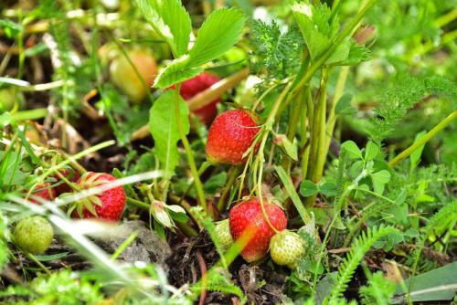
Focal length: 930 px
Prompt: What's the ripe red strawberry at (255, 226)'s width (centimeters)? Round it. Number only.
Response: 3

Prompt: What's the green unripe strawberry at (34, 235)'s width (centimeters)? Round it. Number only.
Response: 2

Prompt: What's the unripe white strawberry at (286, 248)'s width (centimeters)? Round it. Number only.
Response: 2

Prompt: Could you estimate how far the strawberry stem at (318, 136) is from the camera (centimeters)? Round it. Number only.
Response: 52

